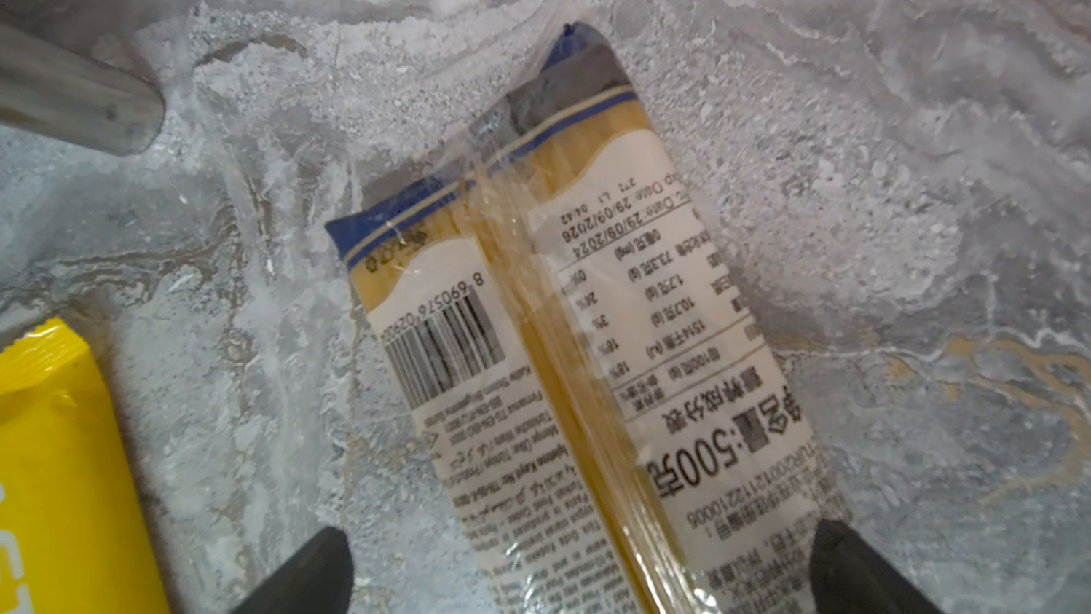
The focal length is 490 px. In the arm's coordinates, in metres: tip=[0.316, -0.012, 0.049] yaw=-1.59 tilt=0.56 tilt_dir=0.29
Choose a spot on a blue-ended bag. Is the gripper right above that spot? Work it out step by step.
Blue-ended bag: pixel (591, 376)
Spot straight below the gripper: (581, 517)
Gap right in the picture ≈ 0.001 m
Gap up in the picture ≈ 0.029 m
Picture right, in the arm's axes = (cos(yaw), sin(yaw)) = (cos(-1.59), sin(-1.59)) = (-0.019, -1.000)
Picture up, in the arm's axes = (-sin(yaw), cos(yaw)) = (1.000, -0.019)
Move = gap right × picture right + gap up × picture up = 0.001 × (-0.019, -1.000) + 0.029 × (1.000, -0.019) = (0.029, -0.002) m
Target = tip + move = (0.316, -0.012) + (0.029, -0.002) = (0.345, -0.014) m
Length of the move = √(0.029² + (-0.002)²) = 0.029 m
Lined up (within 0.02 m)? 0.029 ≥ 0.02, so no
